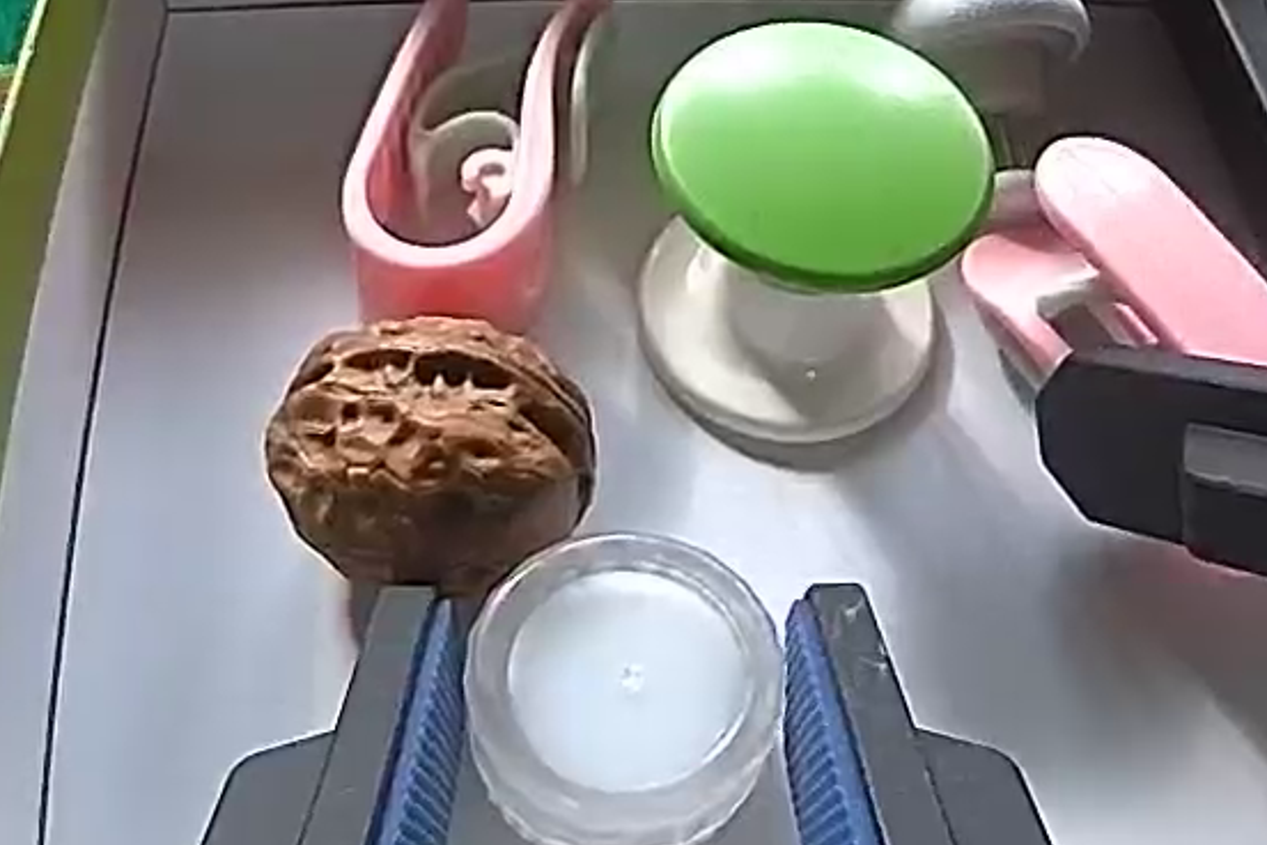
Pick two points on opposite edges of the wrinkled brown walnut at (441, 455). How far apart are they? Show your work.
Actual size ≈ 3.0 cm
Opposite edges: (265, 455), (593, 455)
Size in the image = 593 − 265 = 328 px
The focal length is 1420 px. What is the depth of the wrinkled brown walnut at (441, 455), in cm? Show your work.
Distance from the camera = focal length × actual size ÷ size in the image = 1420 × 3.0 ÷ 328 = 13.0 cm
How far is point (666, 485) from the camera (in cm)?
14.6
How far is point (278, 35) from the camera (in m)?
0.181
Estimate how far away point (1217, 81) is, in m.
0.163
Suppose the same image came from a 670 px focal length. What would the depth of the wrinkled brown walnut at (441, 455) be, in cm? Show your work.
Distance from the camera = focal length × actual size ÷ size in the image = 670 × 3.0 ÷ 328 = 6.1 cm
